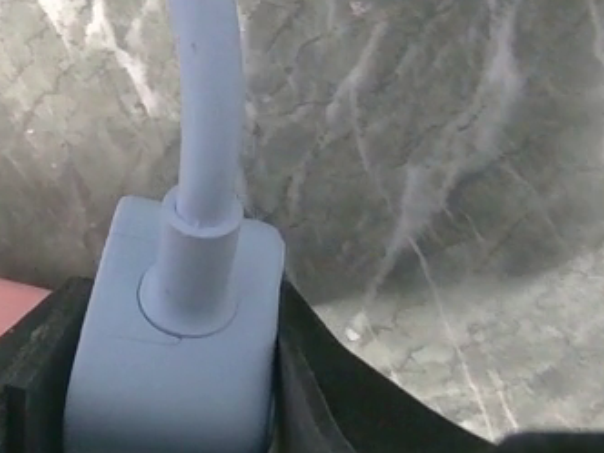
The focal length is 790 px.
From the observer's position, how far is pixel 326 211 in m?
0.136

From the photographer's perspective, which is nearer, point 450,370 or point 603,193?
point 603,193

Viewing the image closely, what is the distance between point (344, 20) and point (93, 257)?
0.267ft

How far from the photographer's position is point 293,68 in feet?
0.392

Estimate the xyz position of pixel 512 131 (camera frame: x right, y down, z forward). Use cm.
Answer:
(2.9, -1.4, 11.5)

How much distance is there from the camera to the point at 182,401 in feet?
0.348

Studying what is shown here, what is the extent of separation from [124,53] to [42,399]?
0.059 m

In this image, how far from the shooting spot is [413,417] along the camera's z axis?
84 millimetres

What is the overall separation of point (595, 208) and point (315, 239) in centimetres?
4.5

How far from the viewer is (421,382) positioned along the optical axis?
6.12 inches

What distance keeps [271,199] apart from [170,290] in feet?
0.115

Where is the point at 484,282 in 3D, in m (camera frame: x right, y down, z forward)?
(0.029, 0.009, 0.135)

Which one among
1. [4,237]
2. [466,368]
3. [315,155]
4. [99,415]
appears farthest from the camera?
[4,237]

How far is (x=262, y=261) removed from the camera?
4.77 inches

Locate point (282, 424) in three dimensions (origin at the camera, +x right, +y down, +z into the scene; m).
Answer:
(-0.003, 0.025, 0.103)

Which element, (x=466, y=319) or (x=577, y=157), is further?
(x=466, y=319)

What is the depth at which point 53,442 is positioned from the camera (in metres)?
0.105

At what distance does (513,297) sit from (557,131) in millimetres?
33

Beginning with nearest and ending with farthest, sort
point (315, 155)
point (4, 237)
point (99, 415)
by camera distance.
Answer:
1. point (99, 415)
2. point (315, 155)
3. point (4, 237)

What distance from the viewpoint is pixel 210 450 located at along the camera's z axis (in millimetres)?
106

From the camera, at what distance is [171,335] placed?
0.363 feet

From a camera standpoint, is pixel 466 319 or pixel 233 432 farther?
pixel 466 319

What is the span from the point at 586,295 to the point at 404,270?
0.093 feet
